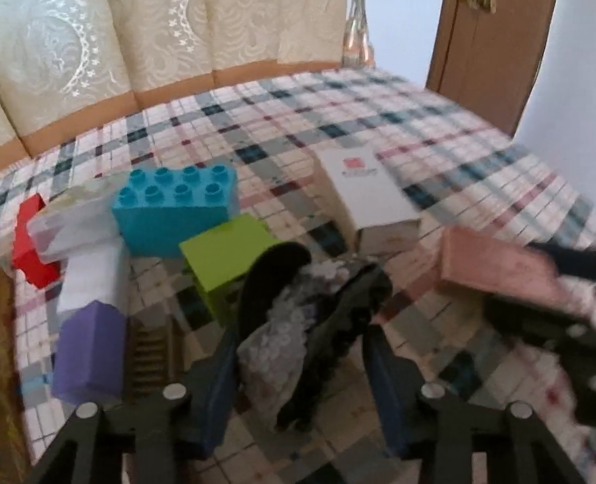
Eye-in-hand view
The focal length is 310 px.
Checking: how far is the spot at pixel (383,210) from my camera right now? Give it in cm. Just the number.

16.2

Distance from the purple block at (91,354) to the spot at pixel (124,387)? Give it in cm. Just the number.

2.0

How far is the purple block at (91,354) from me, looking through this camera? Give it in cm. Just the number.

8.7

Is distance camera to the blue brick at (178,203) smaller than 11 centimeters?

no

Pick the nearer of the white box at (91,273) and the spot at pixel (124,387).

spot at pixel (124,387)

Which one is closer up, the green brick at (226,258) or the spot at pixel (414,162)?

green brick at (226,258)

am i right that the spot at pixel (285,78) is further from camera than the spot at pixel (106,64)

yes

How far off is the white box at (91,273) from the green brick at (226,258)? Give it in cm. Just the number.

7.6

